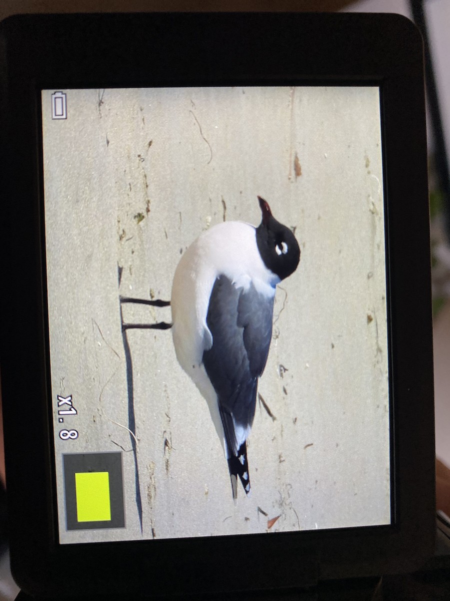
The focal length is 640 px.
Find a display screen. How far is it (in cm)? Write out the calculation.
Location: (214, 309)
Endpoints: (207, 89), (225, 533)
Size in pixels = √((225 − 207)² + (533 − 89)²) = 444 px
Physical size ≈ 6.1 cm
Depth = focal length × physical size ÷ size in pixels = 640 × 6.1 ÷ 444 = 8.8 cm
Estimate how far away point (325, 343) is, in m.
0.09
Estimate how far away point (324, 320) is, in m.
0.09
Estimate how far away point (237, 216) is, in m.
0.09
